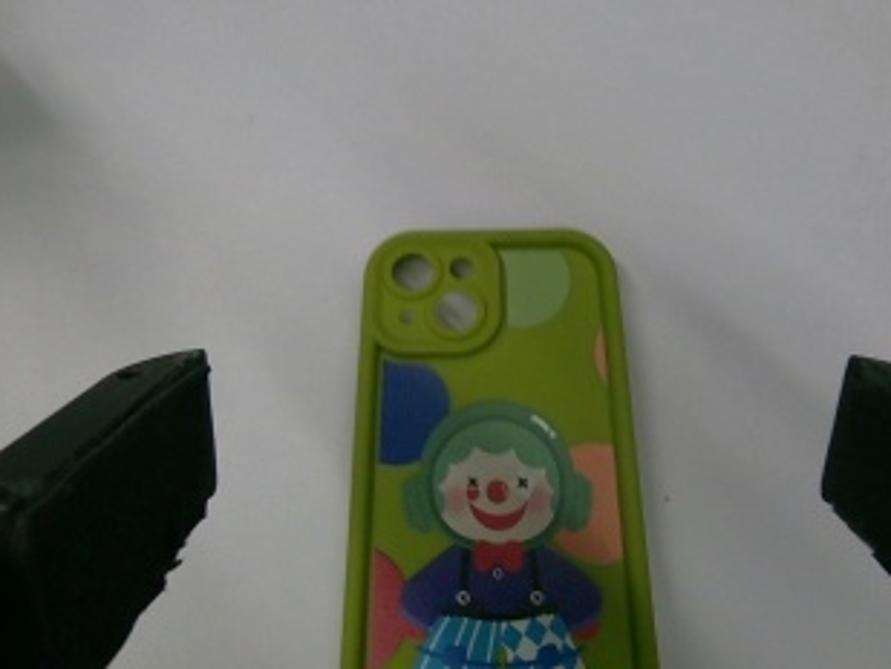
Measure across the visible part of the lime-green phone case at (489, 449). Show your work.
Real span ≈ 7.3 cm
Edges: (356, 449), (632, 449)
Span in pixels = 632 − 356 = 276 px
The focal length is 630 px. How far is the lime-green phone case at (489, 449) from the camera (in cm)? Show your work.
Depth = focal length × real span ÷ span in pixels = 630 × 7.3 ÷ 276 = 16.7 cm
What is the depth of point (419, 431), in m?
0.17
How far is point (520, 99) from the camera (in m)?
0.22
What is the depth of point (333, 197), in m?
0.21
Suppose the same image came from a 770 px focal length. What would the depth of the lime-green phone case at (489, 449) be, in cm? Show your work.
Depth = focal length × real span ÷ span in pixels = 770 × 7.3 ÷ 276 = 20.4 cm
